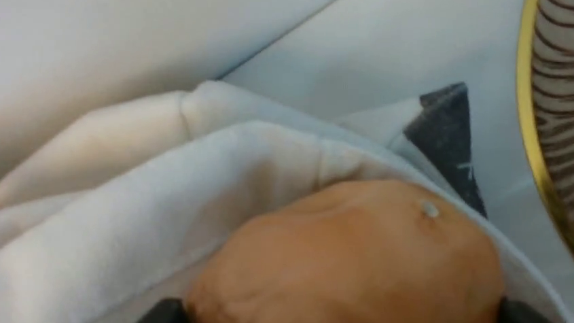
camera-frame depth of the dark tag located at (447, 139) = 17.3 centimeters
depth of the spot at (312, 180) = 13.1 centimeters
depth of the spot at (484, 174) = 17.9 centimeters
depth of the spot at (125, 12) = 16.3 centimeters
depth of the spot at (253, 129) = 13.2 centimeters
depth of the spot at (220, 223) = 13.2 centimeters
